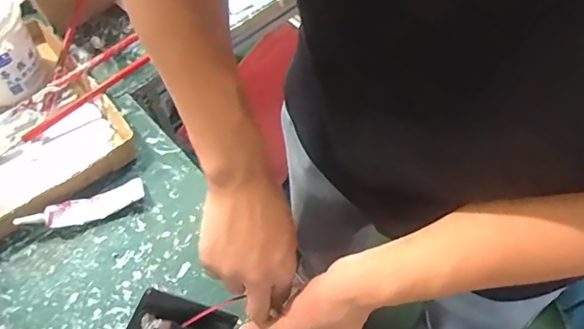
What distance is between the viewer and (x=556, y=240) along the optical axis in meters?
0.271

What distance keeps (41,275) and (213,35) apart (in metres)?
0.350

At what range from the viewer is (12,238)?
0.517 m

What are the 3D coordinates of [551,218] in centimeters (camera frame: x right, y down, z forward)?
(15.6, 3.3, 27.0)

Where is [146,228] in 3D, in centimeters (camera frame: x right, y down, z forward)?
(-17.1, 7.5, 52.2)

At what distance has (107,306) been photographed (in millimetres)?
474

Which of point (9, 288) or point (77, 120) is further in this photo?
point (77, 120)

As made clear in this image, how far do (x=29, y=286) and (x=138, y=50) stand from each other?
1.177ft

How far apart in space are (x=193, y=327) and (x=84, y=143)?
34.5cm

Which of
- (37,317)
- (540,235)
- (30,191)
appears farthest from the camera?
(30,191)

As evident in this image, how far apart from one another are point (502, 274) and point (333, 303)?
12.3cm

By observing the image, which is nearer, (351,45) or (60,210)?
(351,45)

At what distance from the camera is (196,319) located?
39.1cm

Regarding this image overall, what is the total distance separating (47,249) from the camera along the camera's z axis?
51.0cm

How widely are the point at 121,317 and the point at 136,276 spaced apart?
0.045 meters

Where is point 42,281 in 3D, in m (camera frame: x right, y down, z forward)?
(-0.275, 0.129, 0.491)

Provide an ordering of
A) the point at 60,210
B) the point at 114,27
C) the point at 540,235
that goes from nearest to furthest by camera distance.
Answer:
the point at 540,235 → the point at 60,210 → the point at 114,27

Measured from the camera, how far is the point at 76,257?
504 mm

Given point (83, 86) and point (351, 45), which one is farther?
point (83, 86)

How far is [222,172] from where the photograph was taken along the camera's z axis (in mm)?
346

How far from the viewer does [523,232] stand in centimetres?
28.4

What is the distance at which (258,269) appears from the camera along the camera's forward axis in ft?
1.138

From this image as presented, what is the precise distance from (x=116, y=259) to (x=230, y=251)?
0.221 m
